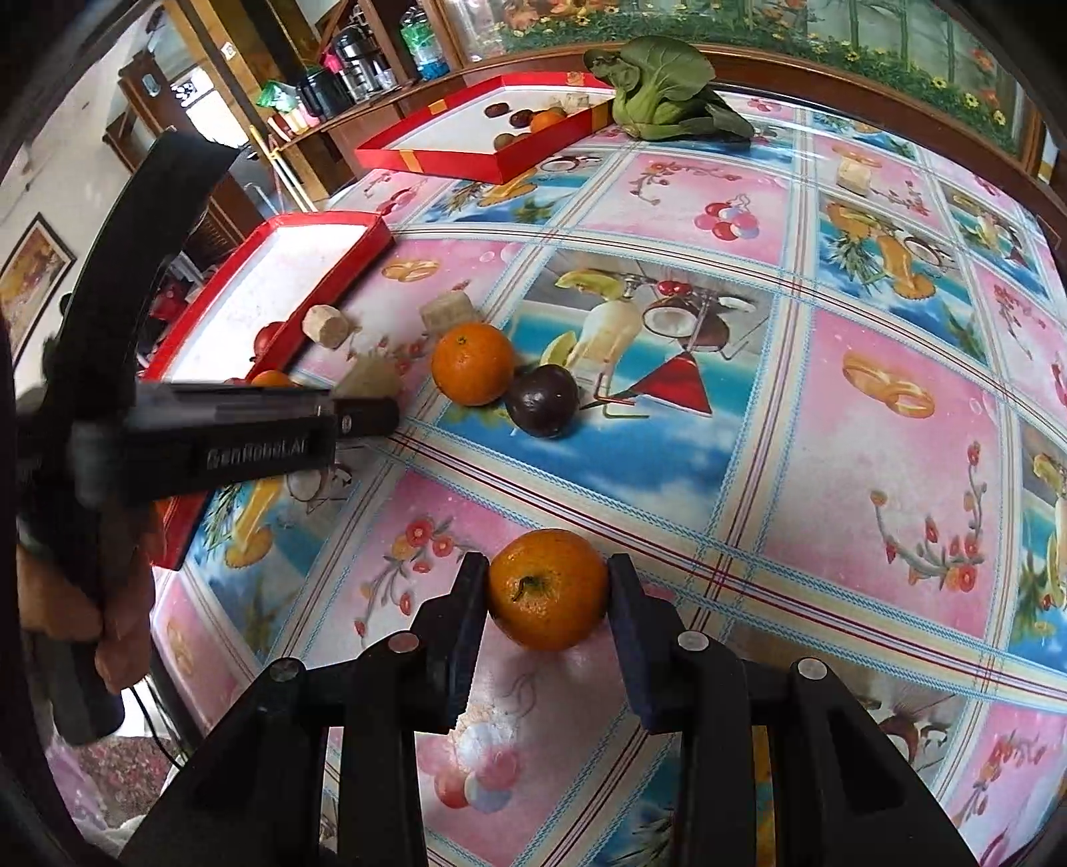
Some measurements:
[request] how wide the orange is?
[reply] I'd estimate 3.2 cm.
[request] What is the distance between the camera and the orange?
[reply] I'd estimate 9.8 cm.
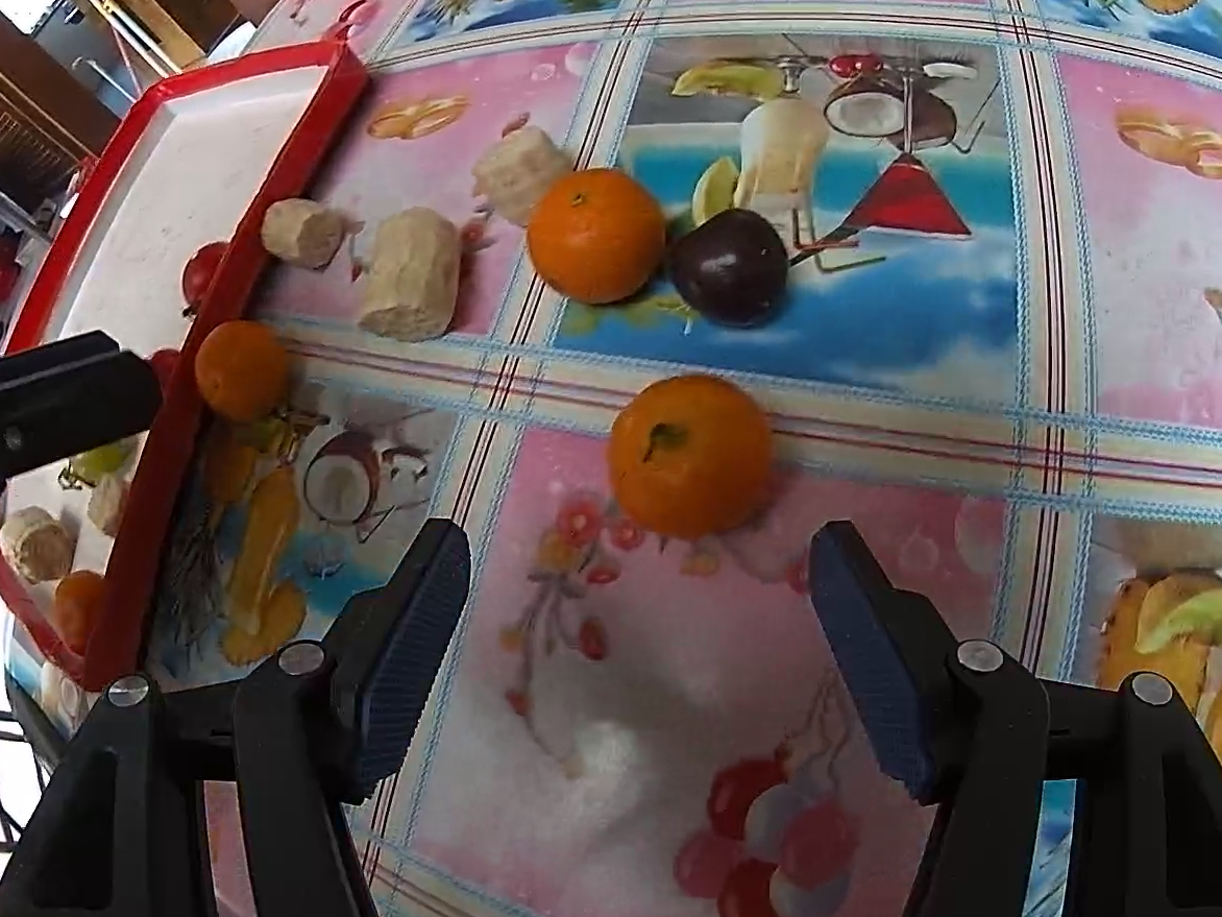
[request] how wide the dark purple fruit is?
[reply] I'd estimate 2.8 cm.
[request] What is the distance between the camera and the dark purple fruit?
[reply] I'd estimate 14.6 cm.
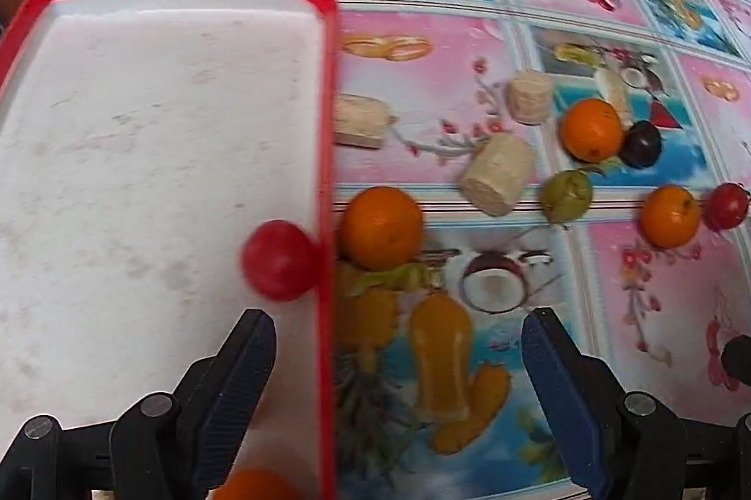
[request] how wide the tomato is?
[reply] I'd estimate 3.1 cm.
[request] What is the distance between the camera and the tomato?
[reply] I'd estimate 16.1 cm.
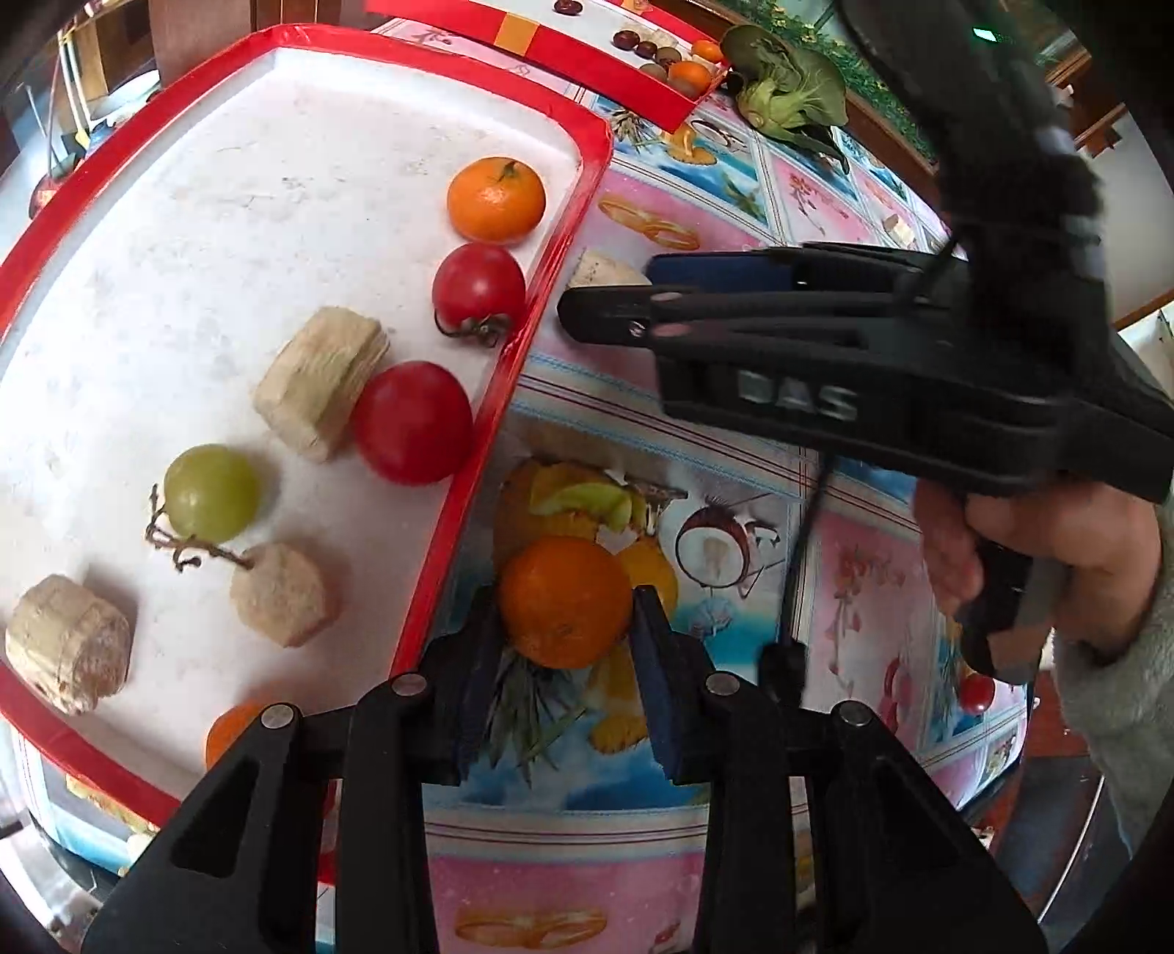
[request] What is the distance between the camera and the orange?
[reply] I'd estimate 10.4 cm.
